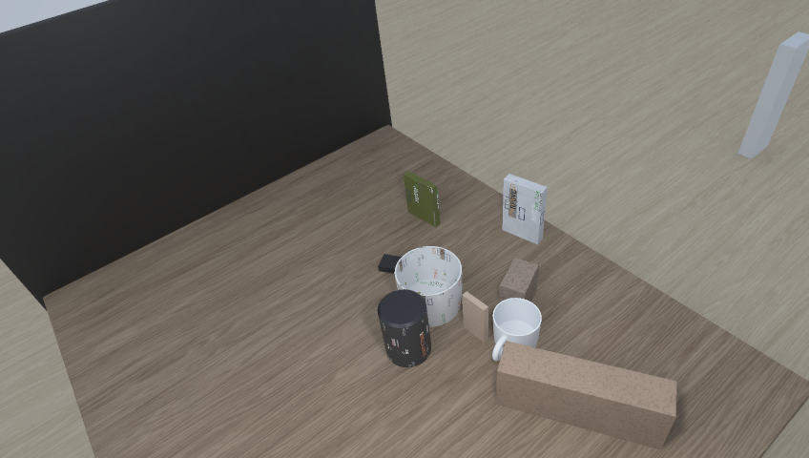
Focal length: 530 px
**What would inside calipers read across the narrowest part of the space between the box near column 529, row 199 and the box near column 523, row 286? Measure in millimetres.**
110 mm.

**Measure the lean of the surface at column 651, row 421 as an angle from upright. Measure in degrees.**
0°.

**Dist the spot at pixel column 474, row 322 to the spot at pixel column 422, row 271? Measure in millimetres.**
149 mm.

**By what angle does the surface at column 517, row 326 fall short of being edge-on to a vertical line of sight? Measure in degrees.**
90°.

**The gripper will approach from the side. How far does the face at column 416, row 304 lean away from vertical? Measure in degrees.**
90°.

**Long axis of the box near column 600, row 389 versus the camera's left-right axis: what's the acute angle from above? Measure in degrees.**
21°.

